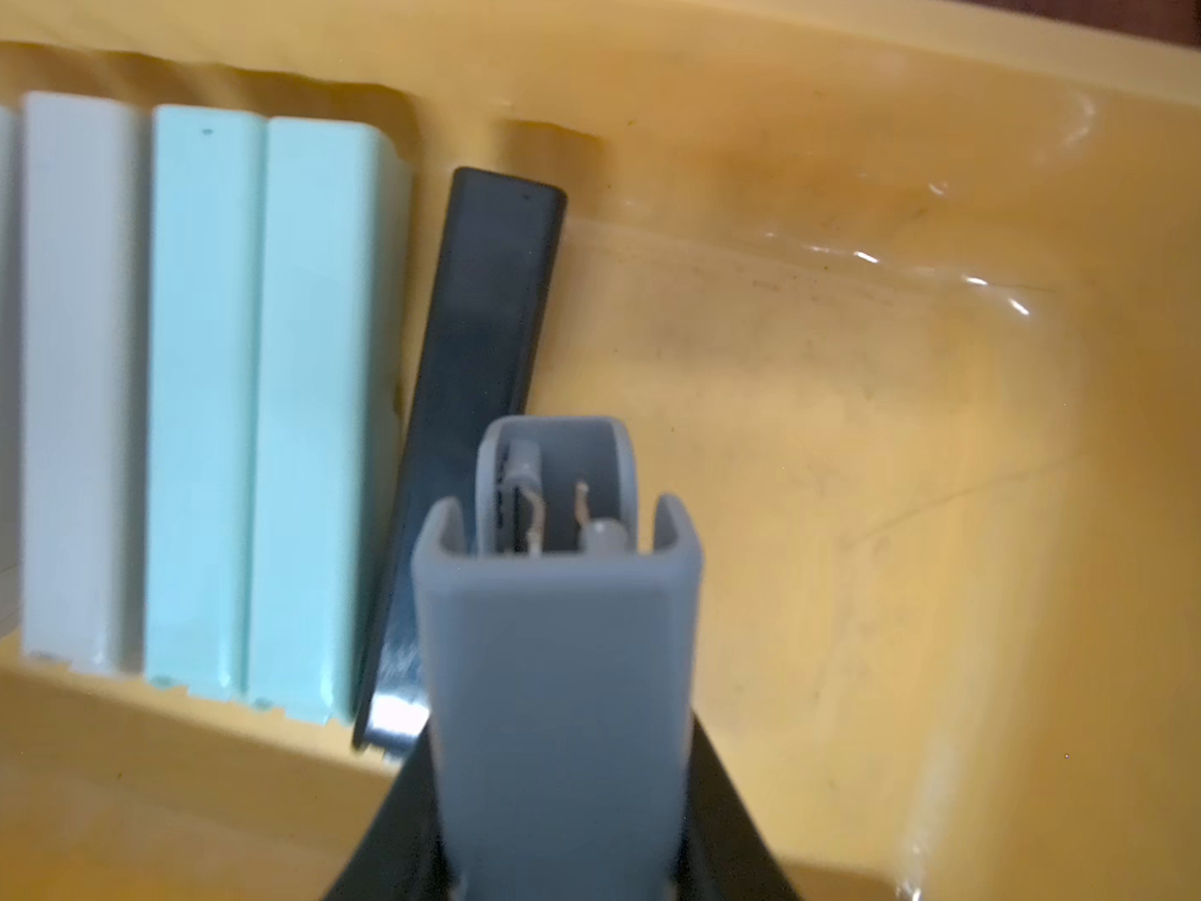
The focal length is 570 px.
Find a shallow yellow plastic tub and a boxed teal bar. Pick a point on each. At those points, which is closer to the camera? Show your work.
Shallow yellow plastic tub: pixel (981, 279), depth ≈ 15.2 cm
Boxed teal bar: pixel (335, 170), depth ≈ 12.6 cm
Depths: 12.6 < 15.2
Answer: boxed teal bar
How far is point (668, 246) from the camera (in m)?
0.158
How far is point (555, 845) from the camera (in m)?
0.063
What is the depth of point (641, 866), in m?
0.063
